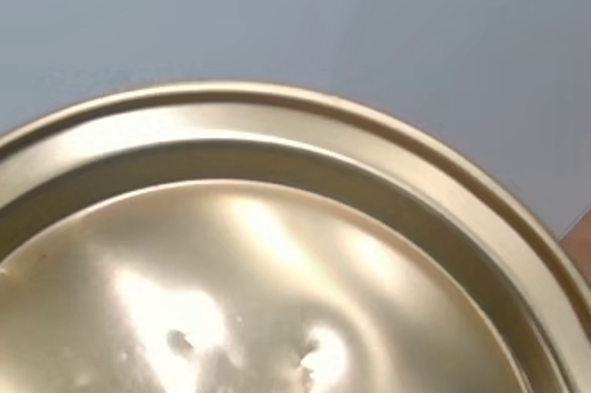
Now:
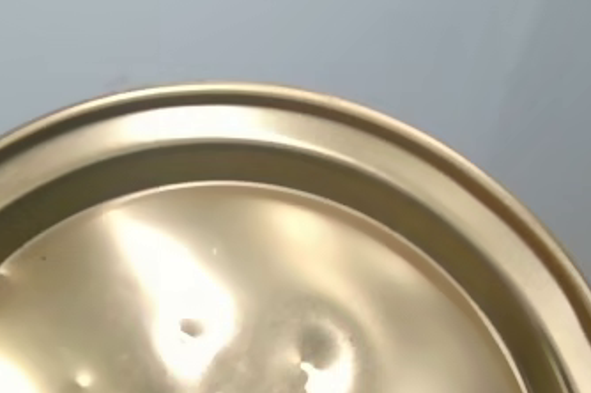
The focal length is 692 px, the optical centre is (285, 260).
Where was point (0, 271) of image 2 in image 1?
moved
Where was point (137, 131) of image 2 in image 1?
moved
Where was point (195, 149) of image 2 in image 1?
moved
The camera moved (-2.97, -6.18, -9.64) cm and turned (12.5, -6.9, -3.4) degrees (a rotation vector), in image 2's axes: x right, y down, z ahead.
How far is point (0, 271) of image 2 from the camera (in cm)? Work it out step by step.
Same point in image 1: it moved, so can't triangulate
Depth by eye ≈ 14.3 cm
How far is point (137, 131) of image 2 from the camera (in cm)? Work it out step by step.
Same point in image 1: it moved, so can't triangulate
Depth by eye ≈ 13.9 cm
